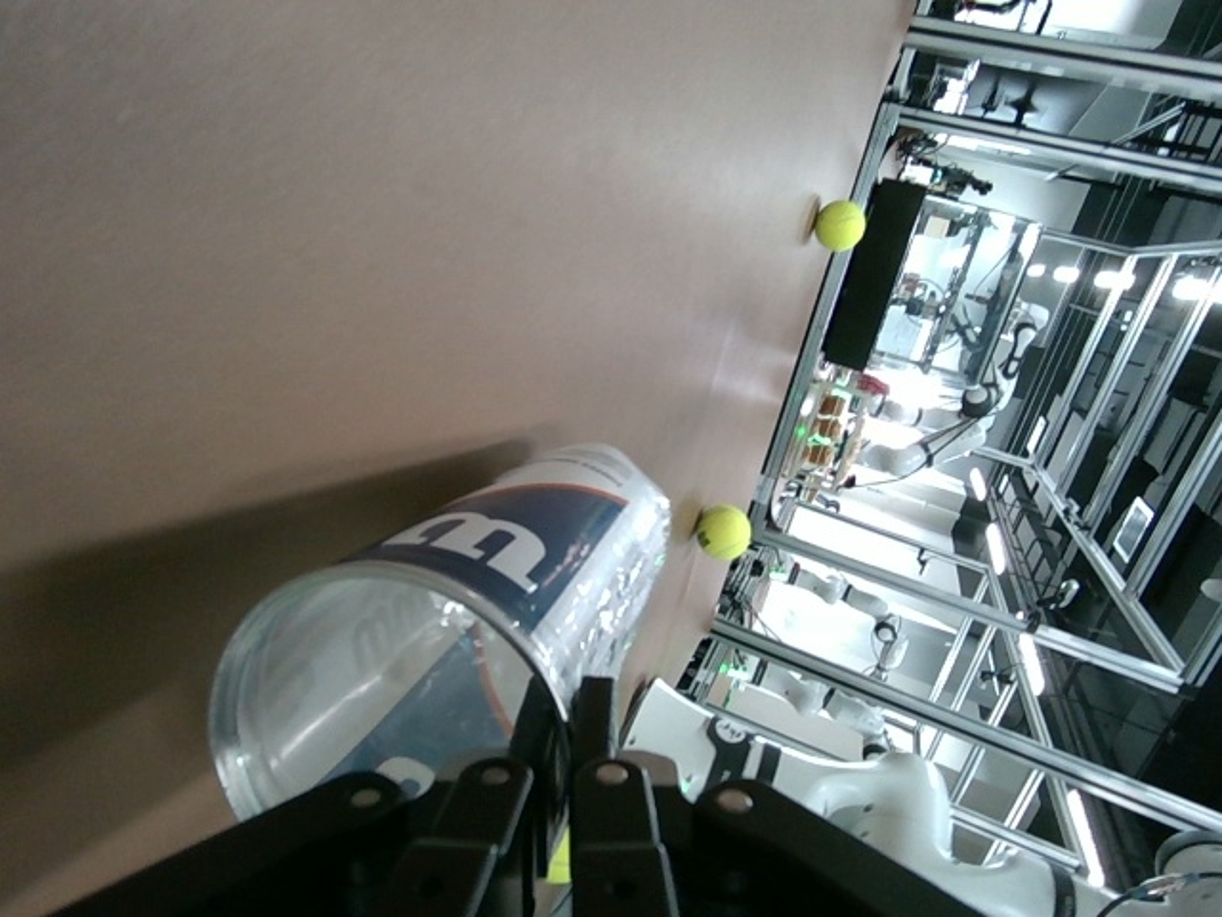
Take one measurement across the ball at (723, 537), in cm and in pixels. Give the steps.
Actual span ≈ 6.6 cm
Edge pixels: (723, 505), (723, 558)
Span in pixels = 558 − 505 = 53 px
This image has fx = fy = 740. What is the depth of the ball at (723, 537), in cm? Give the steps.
Distance = focal length × actual span / span in pixels = 740 × 6.6 / 53 = 92.2 cm
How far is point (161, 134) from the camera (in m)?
0.127
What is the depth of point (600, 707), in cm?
14.6
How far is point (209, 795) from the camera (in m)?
0.198
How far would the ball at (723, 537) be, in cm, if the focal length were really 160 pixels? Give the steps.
Distance = focal length × actual span / span in pixels = 160 × 6.6 / 53 = 19.9 cm
